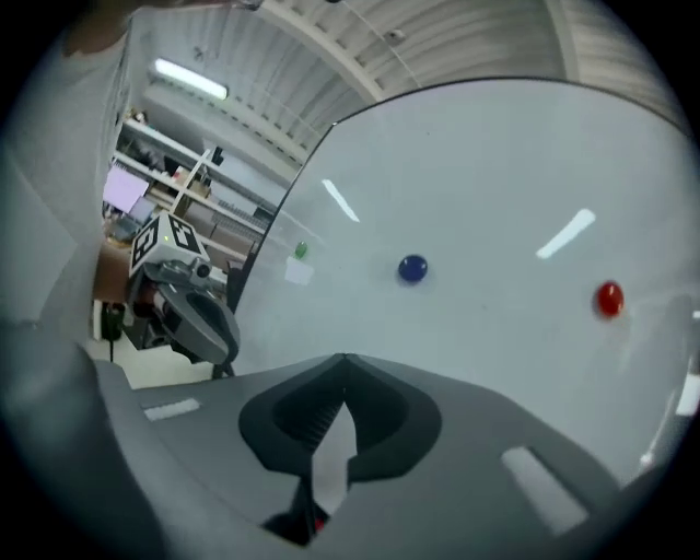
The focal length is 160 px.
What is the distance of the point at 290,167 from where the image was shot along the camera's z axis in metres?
2.472

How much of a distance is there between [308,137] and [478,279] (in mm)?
2701

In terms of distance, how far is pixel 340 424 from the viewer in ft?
0.505

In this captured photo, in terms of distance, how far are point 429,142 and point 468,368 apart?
0.312m

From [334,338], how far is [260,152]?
315.1 cm

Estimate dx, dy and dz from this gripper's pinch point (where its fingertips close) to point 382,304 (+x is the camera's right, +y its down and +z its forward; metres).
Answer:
(0.042, -0.023, 0.070)

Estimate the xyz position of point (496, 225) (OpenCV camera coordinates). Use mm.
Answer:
(144, -51, 127)

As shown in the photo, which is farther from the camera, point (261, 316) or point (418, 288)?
point (261, 316)

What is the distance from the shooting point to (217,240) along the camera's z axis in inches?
105.58

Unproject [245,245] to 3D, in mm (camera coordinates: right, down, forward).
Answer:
(-2159, -656, 3062)

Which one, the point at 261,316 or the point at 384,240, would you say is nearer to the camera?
the point at 384,240

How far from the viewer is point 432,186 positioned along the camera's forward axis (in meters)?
0.184

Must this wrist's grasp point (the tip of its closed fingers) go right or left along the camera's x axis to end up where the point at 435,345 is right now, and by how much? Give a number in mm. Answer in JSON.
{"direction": "right", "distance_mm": 84}

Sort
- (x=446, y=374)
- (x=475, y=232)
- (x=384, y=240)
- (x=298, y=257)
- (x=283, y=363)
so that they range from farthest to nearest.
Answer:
(x=298, y=257) > (x=283, y=363) > (x=384, y=240) > (x=475, y=232) > (x=446, y=374)

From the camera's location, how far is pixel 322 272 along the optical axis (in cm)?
24.9

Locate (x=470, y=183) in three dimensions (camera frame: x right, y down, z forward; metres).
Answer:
(0.144, -0.112, 0.154)

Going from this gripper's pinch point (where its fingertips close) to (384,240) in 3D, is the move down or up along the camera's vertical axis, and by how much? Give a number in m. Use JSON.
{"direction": "up", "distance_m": 0.100}

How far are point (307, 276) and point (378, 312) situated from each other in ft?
0.464

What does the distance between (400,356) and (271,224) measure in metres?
0.481

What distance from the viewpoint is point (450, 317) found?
0.435 ft

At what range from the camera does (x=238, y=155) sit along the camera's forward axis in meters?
2.053

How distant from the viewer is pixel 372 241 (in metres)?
0.212

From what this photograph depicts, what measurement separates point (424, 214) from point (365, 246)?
84 mm

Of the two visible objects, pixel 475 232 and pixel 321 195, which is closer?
pixel 475 232

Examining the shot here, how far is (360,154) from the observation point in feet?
0.999

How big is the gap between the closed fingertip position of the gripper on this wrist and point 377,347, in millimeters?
70

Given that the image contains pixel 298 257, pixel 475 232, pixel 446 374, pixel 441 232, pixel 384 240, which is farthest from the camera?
pixel 298 257
